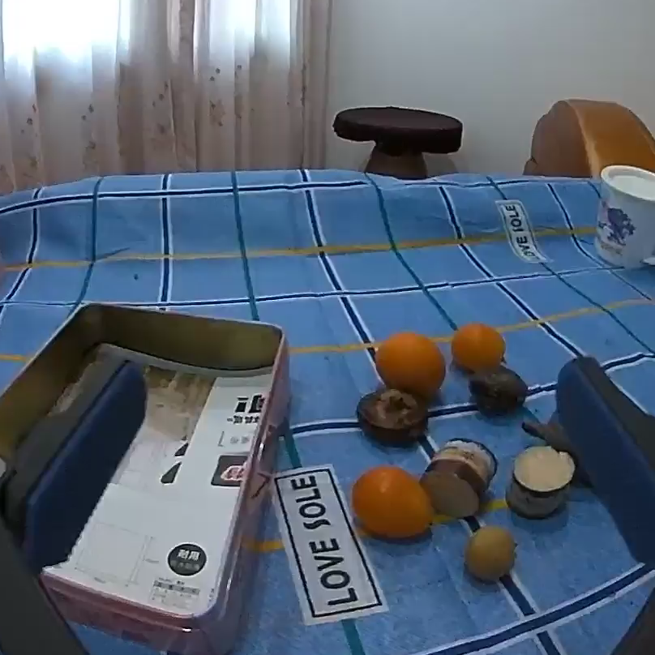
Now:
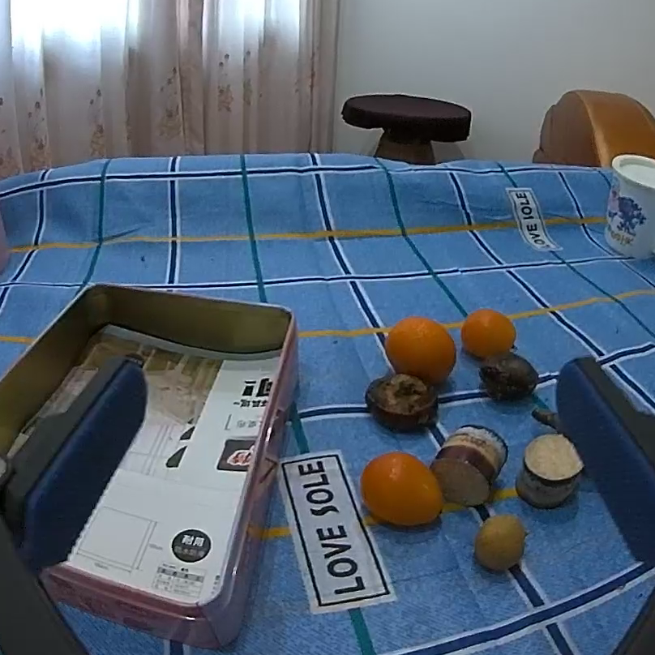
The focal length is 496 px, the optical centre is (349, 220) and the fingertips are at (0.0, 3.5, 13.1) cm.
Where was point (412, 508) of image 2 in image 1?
[402, 521]
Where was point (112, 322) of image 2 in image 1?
[106, 340]
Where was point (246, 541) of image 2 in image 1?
[239, 555]
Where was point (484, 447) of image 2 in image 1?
[473, 459]
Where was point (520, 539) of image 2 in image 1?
[510, 549]
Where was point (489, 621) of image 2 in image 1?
[480, 630]
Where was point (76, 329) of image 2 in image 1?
[71, 347]
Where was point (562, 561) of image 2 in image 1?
[553, 570]
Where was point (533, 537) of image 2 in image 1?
[523, 548]
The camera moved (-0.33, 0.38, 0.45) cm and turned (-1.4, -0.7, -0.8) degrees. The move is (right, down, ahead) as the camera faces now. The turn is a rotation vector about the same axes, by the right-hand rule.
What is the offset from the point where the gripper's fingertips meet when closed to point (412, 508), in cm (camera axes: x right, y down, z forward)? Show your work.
In image 1: (402, 521)
Lens distortion: too large to triangulate
Estimated depth: about 19.9 cm
Right of the camera: about 2.9 cm
Down from the camera: about 13.2 cm
Offset = (right, down, depth) - fingertips = (2.9, 13.2, 19.9) - (0.0, 3.5, 13.1) = (2.9, 9.7, 6.8) cm
Is that point where the fingertips would close? no
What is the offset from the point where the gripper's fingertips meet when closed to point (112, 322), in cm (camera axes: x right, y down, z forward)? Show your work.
In image 1: (106, 340)
Lens distortion: too large to triangulate
Estimated depth: about 32.3 cm
Right of the camera: about -17.0 cm
Down from the camera: about 7.3 cm
Offset = (right, down, depth) - fingertips = (-17.0, 7.3, 32.3) - (0.0, 3.5, 13.1) = (-17.0, 3.8, 19.2) cm
Is that point where the fingertips would close? no
